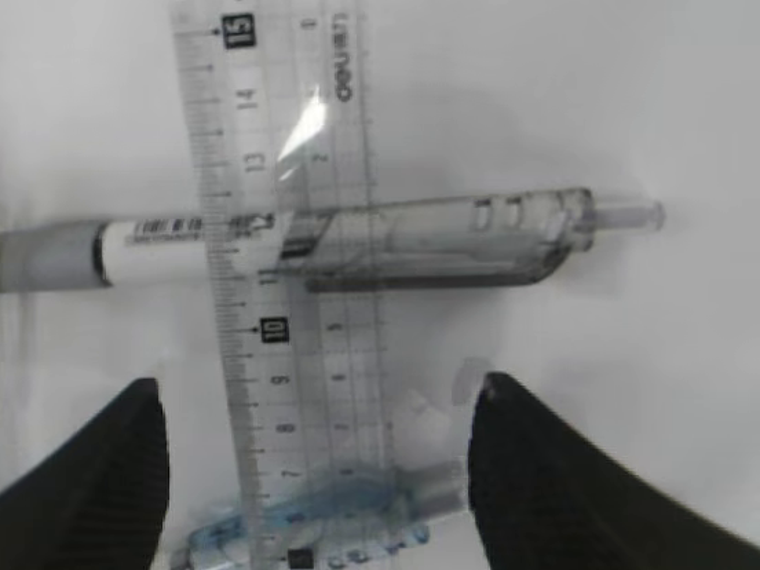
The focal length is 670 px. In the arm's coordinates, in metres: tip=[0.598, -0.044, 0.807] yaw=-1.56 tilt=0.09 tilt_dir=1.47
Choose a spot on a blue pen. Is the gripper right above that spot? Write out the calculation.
Blue pen: at (333, 519)
Where the gripper would land: (319, 367)
Error right in the picture ≈ 0.004 m
Error up in the picture ≈ -0.030 m
Picture right, in the arm's axes = (cos(yaw), sin(yaw)) = (cos(-1.56), sin(-1.56)) = (0.011, -1.000)
Picture up, in the arm's axes = (-sin(yaw), cos(yaw)) = (1.000, 0.011)
Move = error right × picture right + error up × picture up = 0.004 × (0.011, -1.000) + (-0.030) × (1.000, 0.011) = (-0.030, -0.004) m
New position = tip + move = (0.598, -0.044) + (-0.030, -0.004) = (0.568, -0.048) m
Length of the move = √((-0.030)² + (-0.004)²) = 0.030 m
Lined up (within 0.02 m)? 0.030 ≥ 0.02, so no
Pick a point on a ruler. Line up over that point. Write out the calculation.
Ruler: at (293, 225)
Where the gripper would land: (319, 367)
Error right in the picture ≈ -0.005 m
Error up in the picture ≈ 0.029 m
Picture right, in the arm's axes = (cos(yaw), sin(yaw)) = (cos(-1.56), sin(-1.56)) = (0.011, -1.000)
Picture up, in the arm's axes = (-sin(yaw), cos(yaw)) = (1.000, 0.011)
Move = error right × picture right + error up × picture up = -0.005 × (0.011, -1.000) + 0.029 × (1.000, 0.011) = (0.029, 0.005) m
New position = tip + move = (0.598, -0.044) + (0.029, 0.005) = (0.627, -0.039) m
Length of the move = √(0.029² + 0.005²) = 0.029 m
Lined up to begin with (within 0.02 m)? 0.029 ≥ 0.02, so no
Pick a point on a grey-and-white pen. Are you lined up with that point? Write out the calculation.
Grey-and-white pen: at (156, 251)
Where the gripper would land: (319, 367)
Error right in the picture ≈ -0.030 m
Error up in the picture ≈ 0.023 m
Picture right, in the arm's axes = (cos(yaw), sin(yaw)) = (cos(-1.56), sin(-1.56)) = (0.011, -1.000)
Picture up, in the arm's axes = (-sin(yaw), cos(yaw)) = (1.000, 0.011)
Move = error right × picture right + error up × picture up = -0.030 × (0.011, -1.000) + 0.023 × (1.000, 0.011) = (0.023, 0.030) m
New position = tip + move = (0.598, -0.044) + (0.023, 0.030) = (0.621, -0.014) m
Length of the move = √(0.023² + 0.030²) = 0.038 m
Lined up (within 0.02 m)? 0.038 ≥ 0.02, so no
